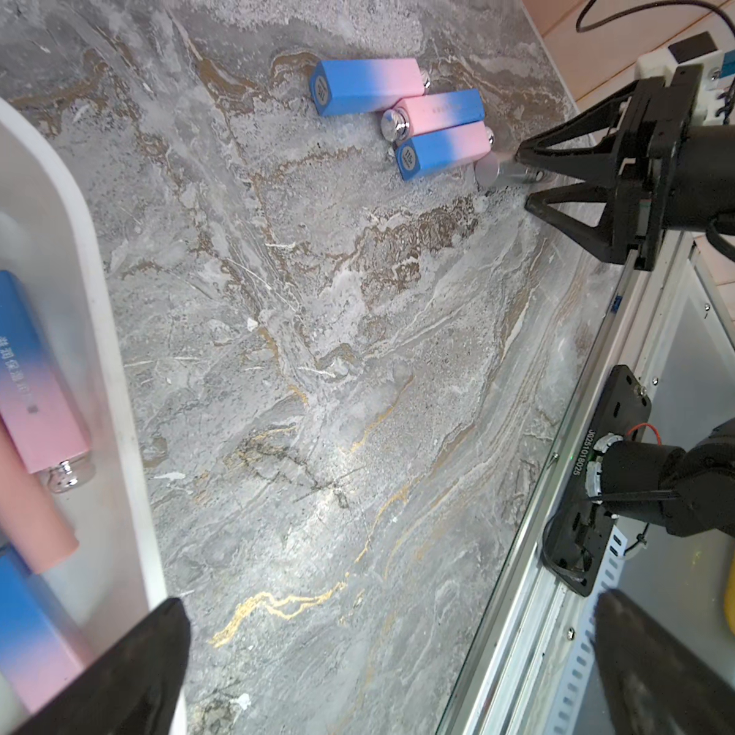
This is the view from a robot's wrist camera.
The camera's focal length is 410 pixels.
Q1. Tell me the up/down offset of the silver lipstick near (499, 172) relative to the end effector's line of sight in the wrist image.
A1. 3.0 inches up

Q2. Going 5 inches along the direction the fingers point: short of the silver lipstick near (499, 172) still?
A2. yes

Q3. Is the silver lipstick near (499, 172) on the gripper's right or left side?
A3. right

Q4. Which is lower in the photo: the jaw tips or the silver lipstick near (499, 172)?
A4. the jaw tips

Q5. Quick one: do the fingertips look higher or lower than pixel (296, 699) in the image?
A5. higher

